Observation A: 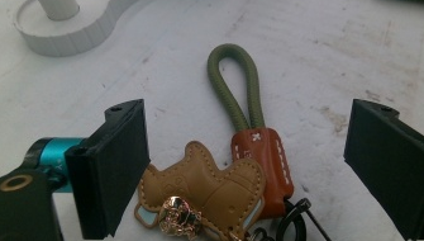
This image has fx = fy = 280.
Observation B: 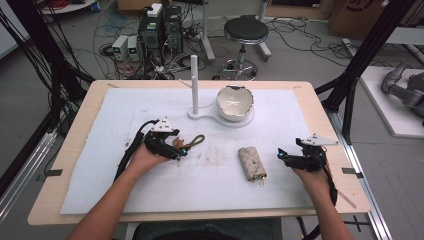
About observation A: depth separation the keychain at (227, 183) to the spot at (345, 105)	0.04 m
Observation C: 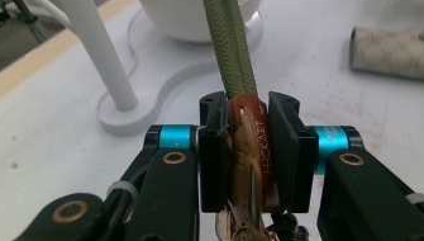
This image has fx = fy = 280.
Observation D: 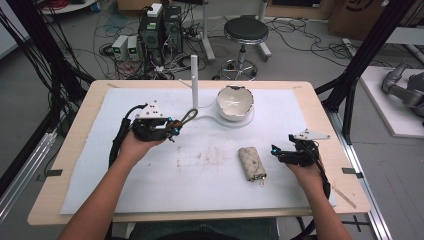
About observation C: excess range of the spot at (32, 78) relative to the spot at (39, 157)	0.07 m
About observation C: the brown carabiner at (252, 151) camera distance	0.09 m
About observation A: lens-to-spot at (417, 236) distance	0.07 m
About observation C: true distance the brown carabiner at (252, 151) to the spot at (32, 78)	0.32 m
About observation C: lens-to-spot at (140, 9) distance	0.39 m
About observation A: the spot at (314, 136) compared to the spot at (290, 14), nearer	the spot at (314, 136)
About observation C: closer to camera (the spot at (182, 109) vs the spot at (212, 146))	the spot at (212, 146)
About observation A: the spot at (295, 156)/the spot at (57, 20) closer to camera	the spot at (295, 156)
